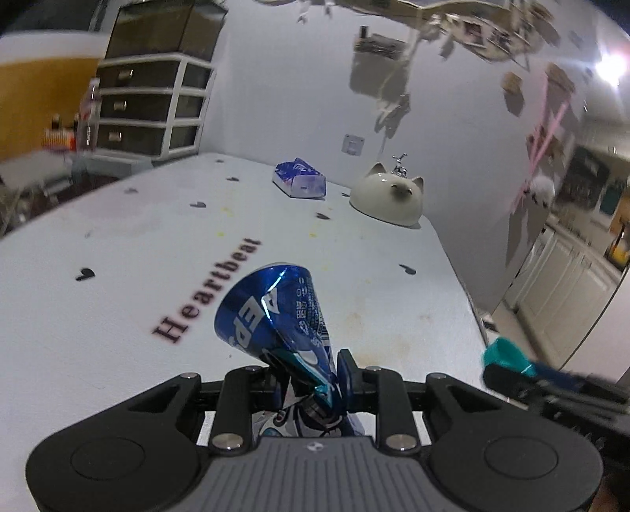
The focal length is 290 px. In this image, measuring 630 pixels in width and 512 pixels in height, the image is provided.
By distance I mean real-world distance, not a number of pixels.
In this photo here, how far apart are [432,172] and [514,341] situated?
175.6 cm

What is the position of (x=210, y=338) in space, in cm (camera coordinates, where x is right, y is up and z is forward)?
(-9.1, -4.4, 24.6)

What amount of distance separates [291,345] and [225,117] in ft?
2.922

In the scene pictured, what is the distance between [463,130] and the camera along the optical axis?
2.171ft

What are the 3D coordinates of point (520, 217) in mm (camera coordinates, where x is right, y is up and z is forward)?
(650, 221, 740)

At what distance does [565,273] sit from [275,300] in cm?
240.4

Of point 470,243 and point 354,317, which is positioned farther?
point 470,243

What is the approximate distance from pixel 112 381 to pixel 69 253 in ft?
0.706

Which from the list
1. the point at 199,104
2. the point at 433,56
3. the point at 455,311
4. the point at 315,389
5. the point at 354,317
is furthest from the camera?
the point at 199,104

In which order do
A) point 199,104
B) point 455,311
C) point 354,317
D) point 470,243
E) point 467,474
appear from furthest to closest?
point 470,243
point 199,104
point 455,311
point 354,317
point 467,474

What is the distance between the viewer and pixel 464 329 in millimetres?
365

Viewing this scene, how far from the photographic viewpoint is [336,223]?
0.552 m

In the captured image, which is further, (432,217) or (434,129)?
(432,217)

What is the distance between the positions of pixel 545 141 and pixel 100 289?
104.9 cm

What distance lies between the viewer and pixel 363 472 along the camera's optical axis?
0.051m

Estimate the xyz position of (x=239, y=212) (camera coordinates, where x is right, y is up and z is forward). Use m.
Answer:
(-0.128, 0.130, 0.483)

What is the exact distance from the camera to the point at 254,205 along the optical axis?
523mm

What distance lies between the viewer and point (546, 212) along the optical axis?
0.705 metres

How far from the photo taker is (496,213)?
0.756 metres

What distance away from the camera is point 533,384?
0.124 m

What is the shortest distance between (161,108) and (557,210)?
3111mm

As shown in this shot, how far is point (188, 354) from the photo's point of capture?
223mm

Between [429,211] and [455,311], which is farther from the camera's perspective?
[429,211]
